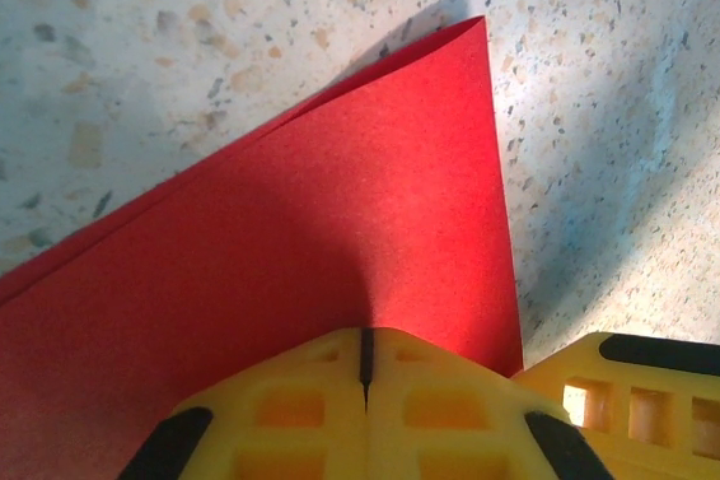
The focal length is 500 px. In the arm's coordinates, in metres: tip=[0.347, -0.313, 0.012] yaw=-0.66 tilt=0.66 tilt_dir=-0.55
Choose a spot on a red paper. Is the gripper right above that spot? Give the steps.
Red paper: at (284, 238)
Going straight down, the gripper lands at: (362, 351)
Offset right in the image ≈ -0.015 m
Offset up in the image ≈ 0.030 m
Image right, in the arm's axes = (cos(yaw), sin(yaw)) = (cos(-0.66), sin(-0.66)) = (0.790, -0.613)
Image up, in the arm's axes = (-sin(yaw), cos(yaw)) = (0.613, 0.790)
Move = offset right × image right + offset up × image up = -0.015 × (0.790, -0.613) + 0.030 × (0.613, 0.790) = (0.007, 0.033) m
New position = tip + move = (0.347, -0.313) + (0.007, 0.033) = (0.354, -0.280) m
Distance to move = √(0.007² + 0.033²) = 0.034 m
Lined up (within 0.02 m)? 0.034 ≥ 0.02, so no
